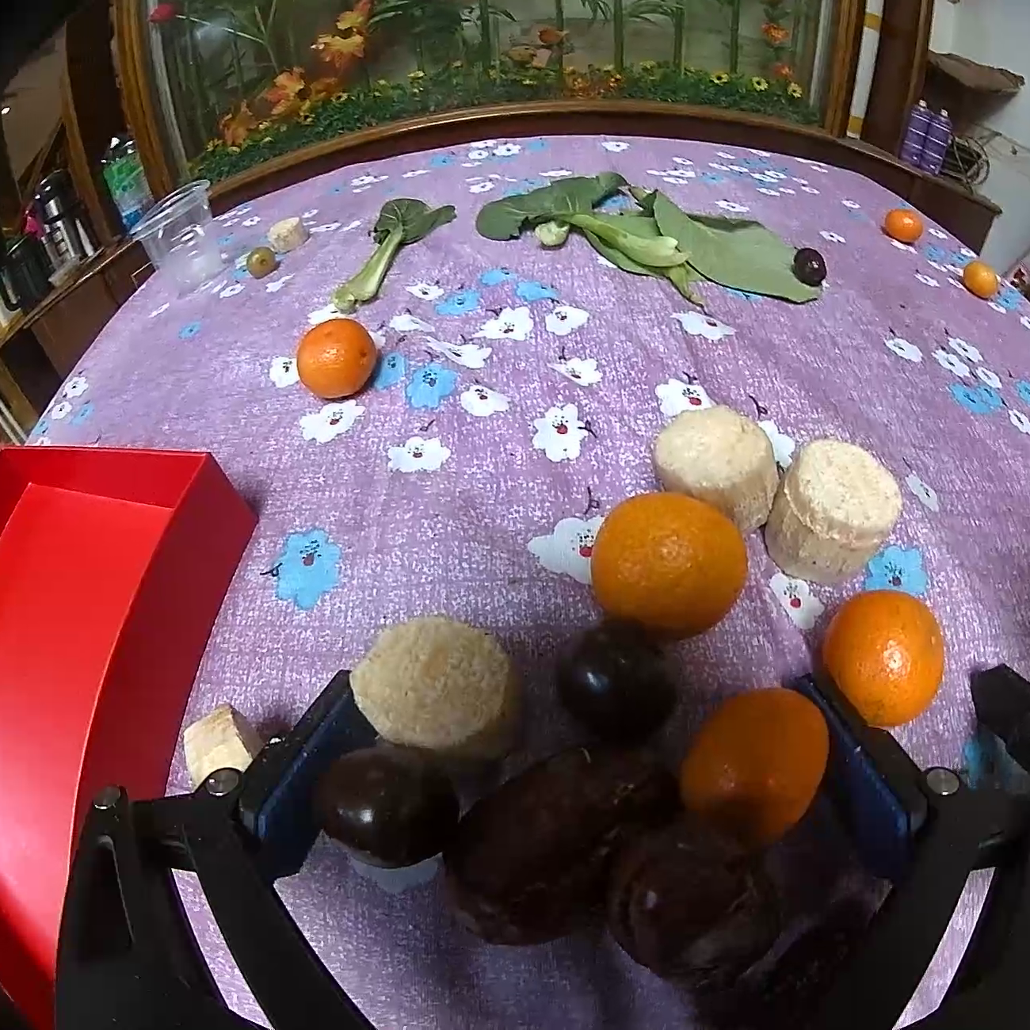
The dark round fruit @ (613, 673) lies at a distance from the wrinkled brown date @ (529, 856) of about 1.6 in.
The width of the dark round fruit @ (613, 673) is 0.9 in.
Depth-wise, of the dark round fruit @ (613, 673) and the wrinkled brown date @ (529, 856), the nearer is the wrinkled brown date.
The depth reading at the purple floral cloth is 5.8 in.
